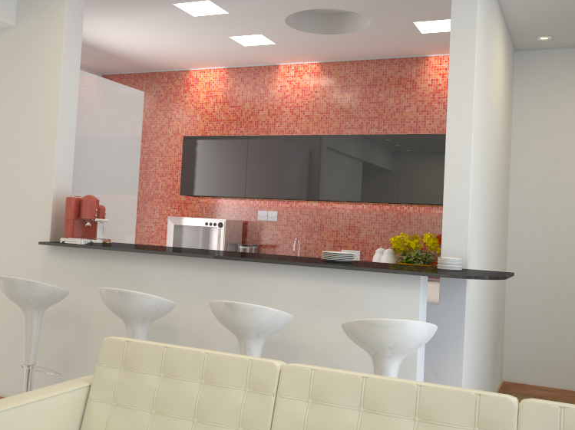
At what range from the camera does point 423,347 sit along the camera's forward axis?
12.4ft

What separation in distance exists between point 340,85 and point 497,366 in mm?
3168

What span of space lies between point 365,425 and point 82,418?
1.13 m

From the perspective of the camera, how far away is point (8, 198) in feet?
15.8

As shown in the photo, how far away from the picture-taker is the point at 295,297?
154 inches

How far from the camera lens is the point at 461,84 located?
4.22m

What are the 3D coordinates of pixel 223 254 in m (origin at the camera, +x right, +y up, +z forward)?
(-0.39, -0.25, 4.18)

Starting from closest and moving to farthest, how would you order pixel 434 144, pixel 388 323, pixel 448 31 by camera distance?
pixel 388 323
pixel 448 31
pixel 434 144

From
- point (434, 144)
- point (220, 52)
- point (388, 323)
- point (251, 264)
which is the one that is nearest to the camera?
point (388, 323)

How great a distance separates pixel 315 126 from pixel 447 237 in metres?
3.28

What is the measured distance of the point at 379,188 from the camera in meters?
6.59

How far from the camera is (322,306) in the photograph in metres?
3.85

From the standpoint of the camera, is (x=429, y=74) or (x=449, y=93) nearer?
(x=449, y=93)

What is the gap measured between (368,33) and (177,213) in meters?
3.11

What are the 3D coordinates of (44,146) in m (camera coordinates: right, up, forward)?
(-1.71, 0.49, 4.69)

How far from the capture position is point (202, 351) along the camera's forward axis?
2.54 meters

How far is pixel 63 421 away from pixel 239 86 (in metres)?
5.56

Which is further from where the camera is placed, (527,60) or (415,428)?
(527,60)

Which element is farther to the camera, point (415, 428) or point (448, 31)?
point (448, 31)

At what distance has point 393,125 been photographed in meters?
6.92

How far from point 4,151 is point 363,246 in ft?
12.0

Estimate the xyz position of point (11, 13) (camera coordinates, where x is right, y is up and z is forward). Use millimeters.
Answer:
(-2007, 1471, 4813)

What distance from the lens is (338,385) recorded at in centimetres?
232
